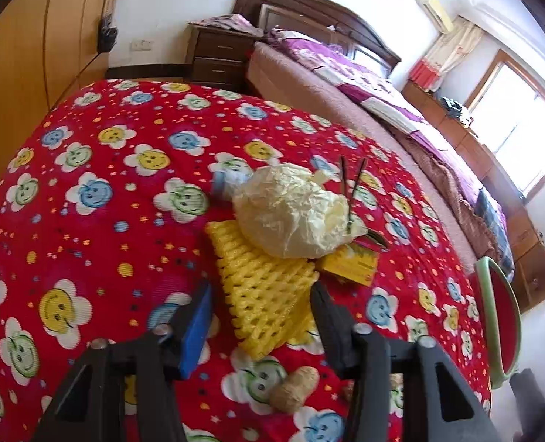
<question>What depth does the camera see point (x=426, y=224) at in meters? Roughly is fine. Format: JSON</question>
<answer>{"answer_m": 0.26}</answer>
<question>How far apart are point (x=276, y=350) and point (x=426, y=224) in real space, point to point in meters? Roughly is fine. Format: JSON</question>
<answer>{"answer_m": 0.27}</answer>
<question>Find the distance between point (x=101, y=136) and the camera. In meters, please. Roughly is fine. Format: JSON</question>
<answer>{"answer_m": 0.16}</answer>
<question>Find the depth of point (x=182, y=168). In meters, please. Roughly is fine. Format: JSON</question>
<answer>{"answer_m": 0.17}</answer>
